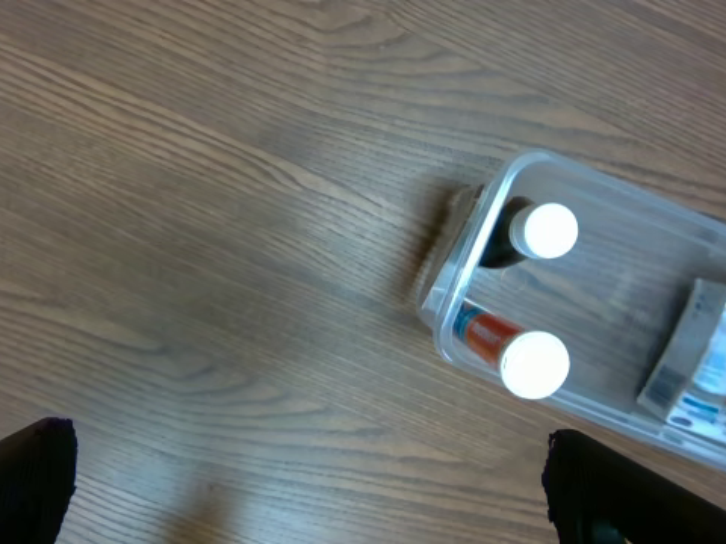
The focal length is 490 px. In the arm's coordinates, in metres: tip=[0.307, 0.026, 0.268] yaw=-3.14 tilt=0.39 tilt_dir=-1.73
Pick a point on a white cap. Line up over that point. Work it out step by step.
White cap: pixel (534, 360)
Going straight down, the gripper lands at: (282, 292)
Offset right in the image ≈ 0.121 m
Offset up in the image ≈ -0.018 m
Image right, in the arm's axes = (cos(yaw), sin(yaw)) = (cos(-3.14), sin(-3.14)) = (-1.000, -0.002)
Image up, in the arm's axes = (-sin(yaw), cos(yaw)) = (0.002, -1.000)
Move = offset right × image right + offset up × image up = 0.121 × (-1.000, -0.002) + (-0.018) × (0.002, -1.000) = (-0.121, 0.018) m
Target = tip + move = (0.307, 0.026) + (-0.121, 0.018) = (0.186, 0.044) m
Distance to move = √((-0.121)² + 0.018²) = 0.122 m
Lined up before the move (within 0.02 m)? 0.122 ≥ 0.02, so no
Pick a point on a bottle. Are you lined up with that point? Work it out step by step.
Bottle: pixel (537, 227)
Going straight down, the gripper lands at: (282, 292)
Offset right in the image ≈ 0.132 m
Offset up in the image ≈ 0.048 m
Image right, in the arm's axes = (cos(yaw), sin(yaw)) = (cos(-3.14), sin(-3.14)) = (-1.000, -0.002)
Image up, in the arm's axes = (-sin(yaw), cos(yaw)) = (0.002, -1.000)
Move = offset right × image right + offset up × image up = 0.132 × (-1.000, -0.002) + 0.048 × (0.002, -1.000) = (-0.132, -0.048) m
Target = tip + move = (0.307, 0.026) + (-0.132, -0.048) = (0.175, -0.022) m
Distance to move = √((-0.132)² + (-0.048)²) = 0.140 m
Lined up (within 0.02 m)? 0.140 ≥ 0.02, so no
